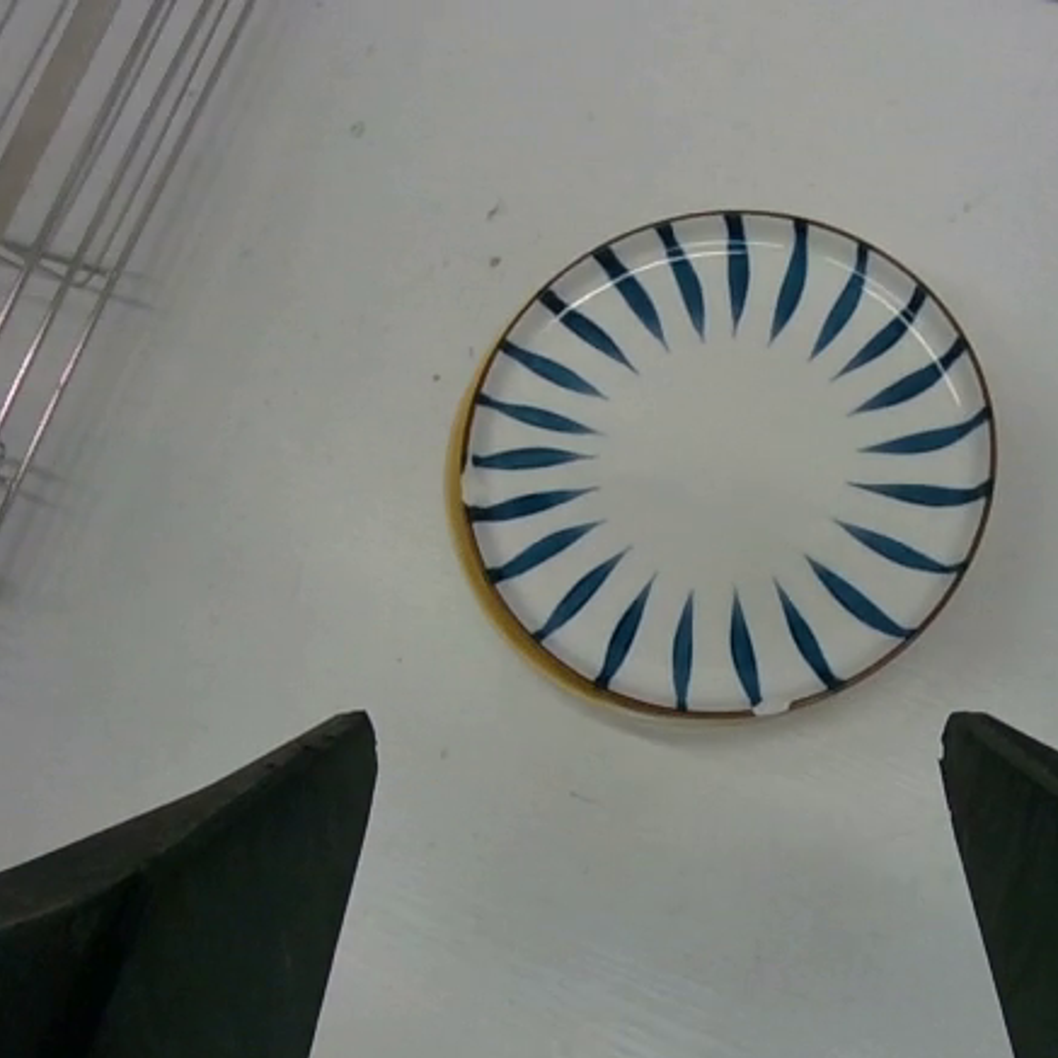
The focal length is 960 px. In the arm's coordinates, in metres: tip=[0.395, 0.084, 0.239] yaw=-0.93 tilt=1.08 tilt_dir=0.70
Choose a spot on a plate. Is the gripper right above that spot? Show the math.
Plate: pixel (720, 461)
Where the gripper would land: (729, 785)
Offset right in the image ≈ 0.001 m
Offset up in the image ≈ 0.124 m
Image right, in the arm's axes = (cos(yaw), sin(yaw)) = (cos(-0.93), sin(-0.93)) = (0.598, -0.802)
Image up, in the arm's axes = (-sin(yaw), cos(yaw)) = (0.802, 0.598)
Move = offset right · image right + offset up · image up = 0.001 · (0.598, -0.802) + 0.124 · (0.802, 0.598) = (0.100, 0.073) m
New position = tip + move = (0.395, 0.084) + (0.100, 0.073) = (0.495, 0.157) m
Distance to move = √(0.100² + 0.073²) = 0.124 m
Lined up (within 0.02 m)? 0.124 ≥ 0.02, so no
